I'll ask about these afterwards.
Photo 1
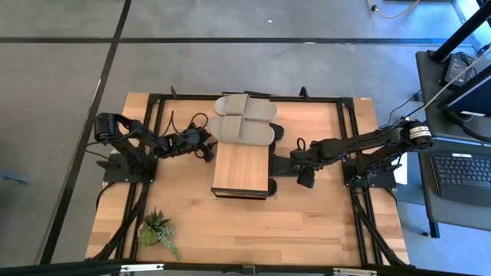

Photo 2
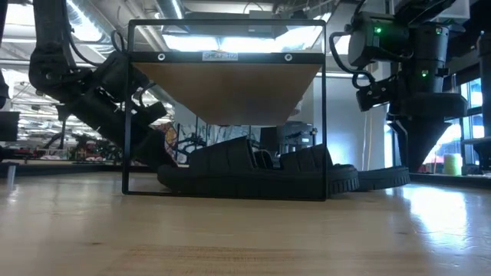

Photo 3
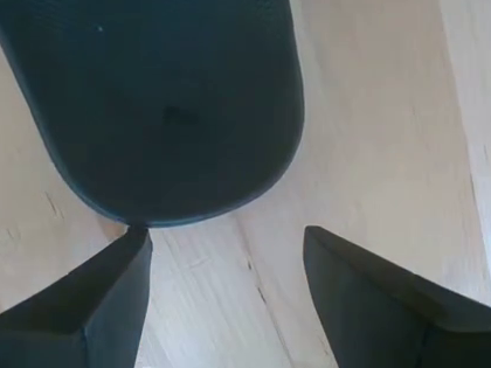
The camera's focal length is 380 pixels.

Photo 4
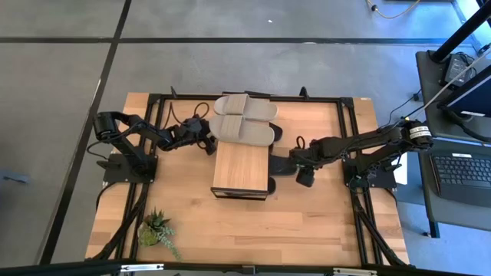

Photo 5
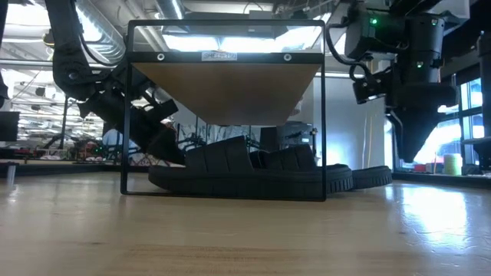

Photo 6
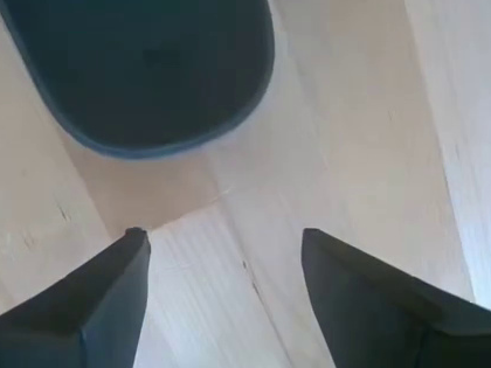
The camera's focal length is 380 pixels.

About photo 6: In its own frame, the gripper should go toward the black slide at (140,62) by 3.2 centimeters left and 5.0 centimeters up.
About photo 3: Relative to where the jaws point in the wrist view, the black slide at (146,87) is 4.3 centimeters up.
